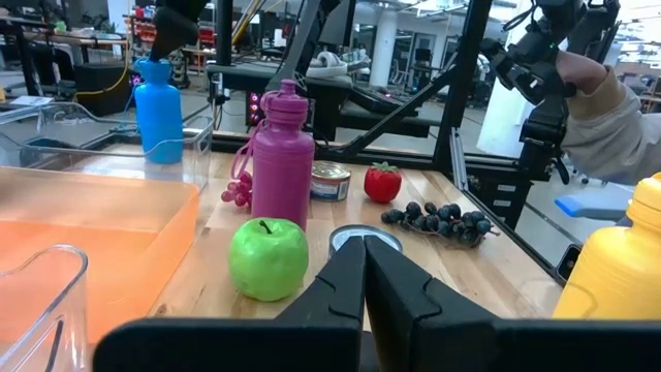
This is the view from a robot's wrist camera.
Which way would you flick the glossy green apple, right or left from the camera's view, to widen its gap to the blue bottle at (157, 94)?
right
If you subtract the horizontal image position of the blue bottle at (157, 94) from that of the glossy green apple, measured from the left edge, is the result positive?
yes
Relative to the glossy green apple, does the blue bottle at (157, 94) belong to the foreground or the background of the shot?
the background
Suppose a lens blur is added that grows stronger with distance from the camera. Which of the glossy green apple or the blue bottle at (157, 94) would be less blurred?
the glossy green apple
